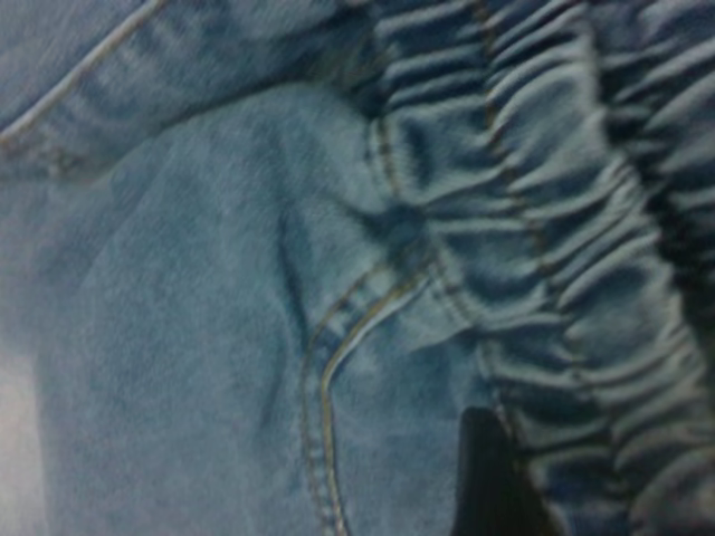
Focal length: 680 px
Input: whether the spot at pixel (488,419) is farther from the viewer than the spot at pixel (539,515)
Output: Yes.
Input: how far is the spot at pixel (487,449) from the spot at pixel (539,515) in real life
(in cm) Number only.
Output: 1.9
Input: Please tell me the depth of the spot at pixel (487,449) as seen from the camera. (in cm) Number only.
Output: 10.7
